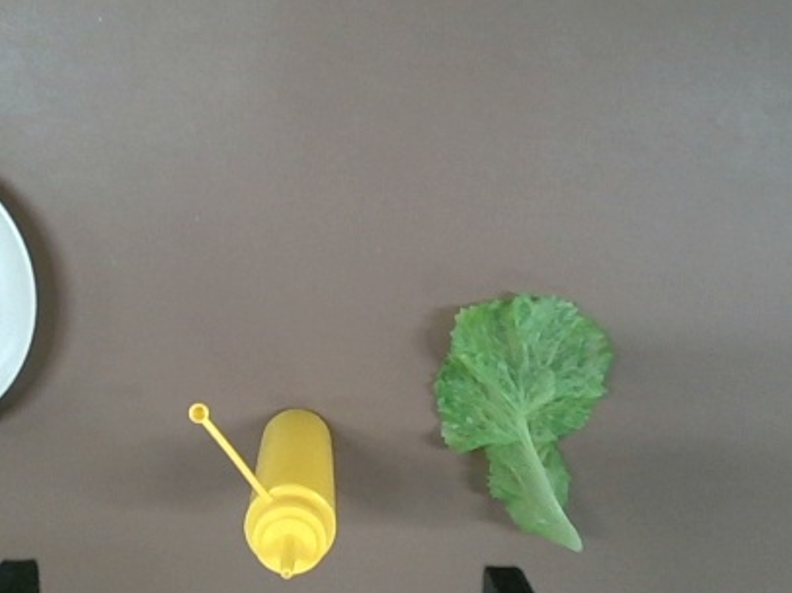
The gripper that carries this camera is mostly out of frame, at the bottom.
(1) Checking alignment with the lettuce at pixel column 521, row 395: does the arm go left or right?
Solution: Right
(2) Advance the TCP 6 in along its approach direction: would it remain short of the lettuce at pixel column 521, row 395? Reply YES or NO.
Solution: YES
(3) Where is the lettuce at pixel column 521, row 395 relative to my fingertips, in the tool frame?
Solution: 5.8 in right, then 1.4 in down, then 12.9 in forward
